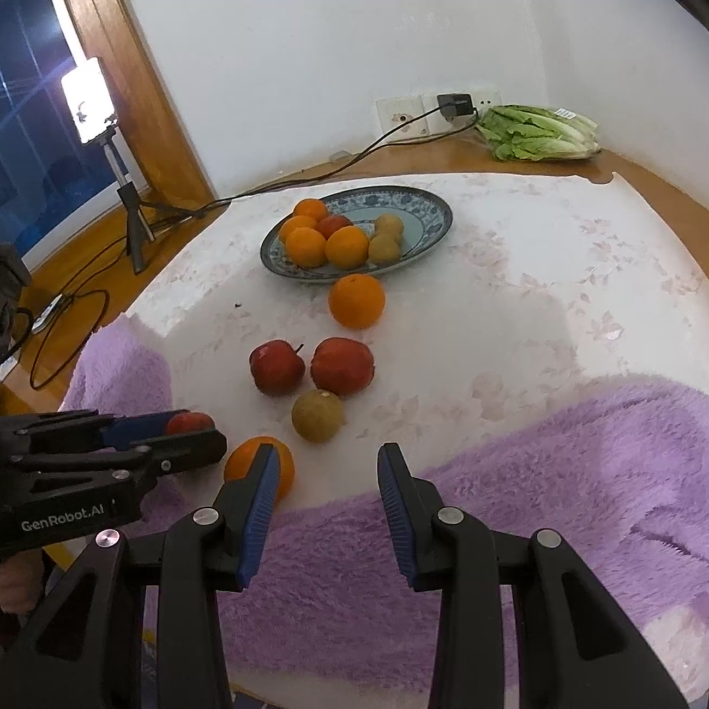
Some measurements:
Using only one horizontal arrow key, which one, left or right, walks a crosshair from the red fruit located at 343,365 onto the plugged charger?
Options: right | left
right
Which sits closer to the frame's right border: the plugged charger or the red fruit located at 343,365?
Options: the plugged charger | the red fruit
the plugged charger
